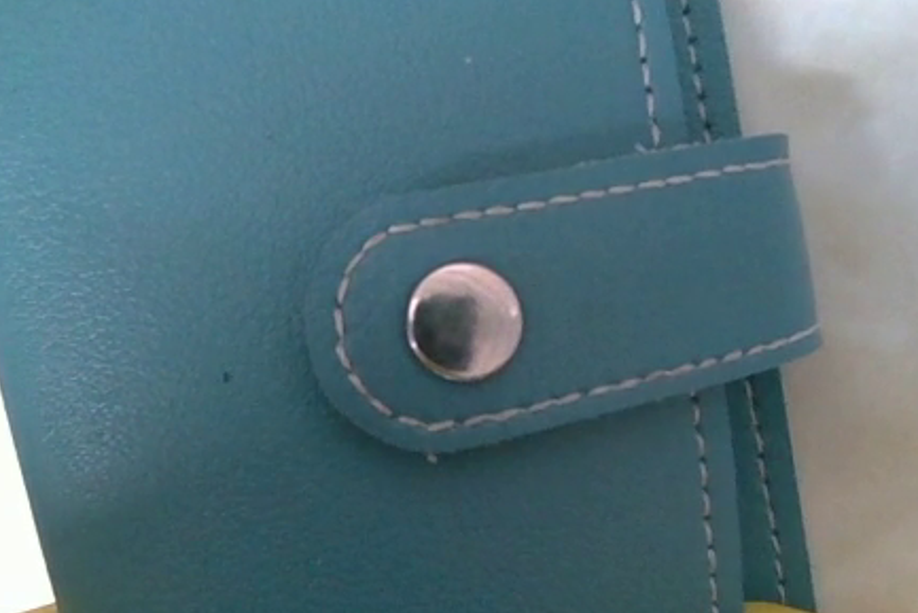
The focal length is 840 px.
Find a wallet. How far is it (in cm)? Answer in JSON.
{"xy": [384, 244], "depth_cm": 6.7}
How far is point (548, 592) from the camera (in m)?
0.077
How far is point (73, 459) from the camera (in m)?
0.072
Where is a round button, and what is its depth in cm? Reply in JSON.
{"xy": [465, 319], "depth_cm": 6.8}
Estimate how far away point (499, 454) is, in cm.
7.5
